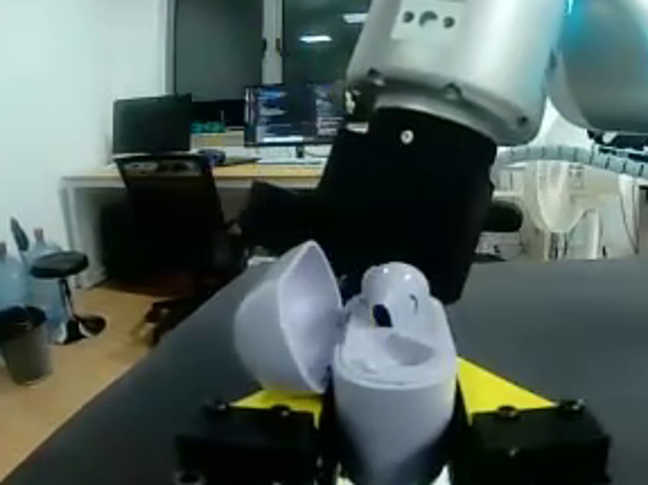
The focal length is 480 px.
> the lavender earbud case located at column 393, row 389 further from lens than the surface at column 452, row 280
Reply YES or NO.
NO
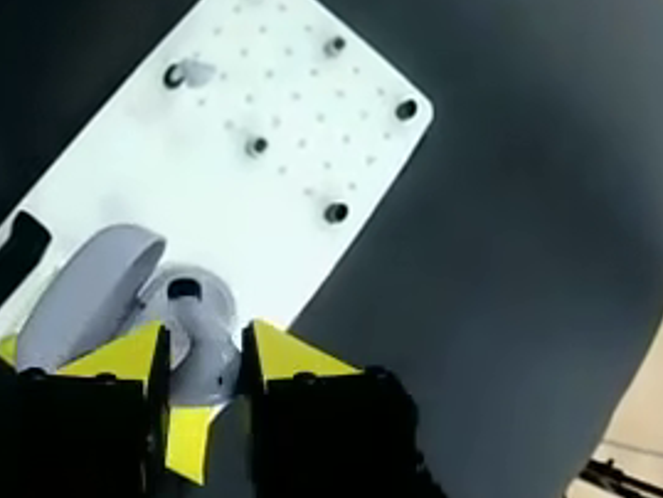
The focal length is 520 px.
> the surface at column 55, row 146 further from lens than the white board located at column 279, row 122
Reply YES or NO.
NO
